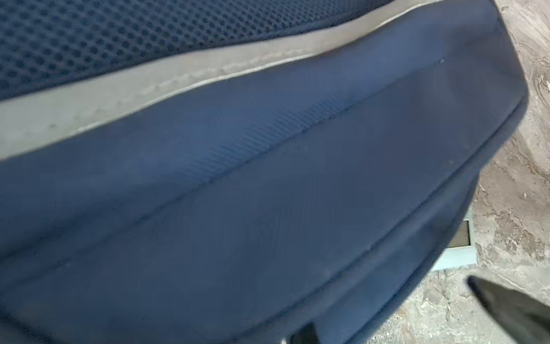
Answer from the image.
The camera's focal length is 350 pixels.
Depth to point x=278, y=52, please. Report lengths in cm. Answer: 9.3
Depth to point x=163, y=71, please. Report lengths in cm. Answer: 7.4
Depth to point x=91, y=59, please. Report lengths in cm. Answer: 6.7
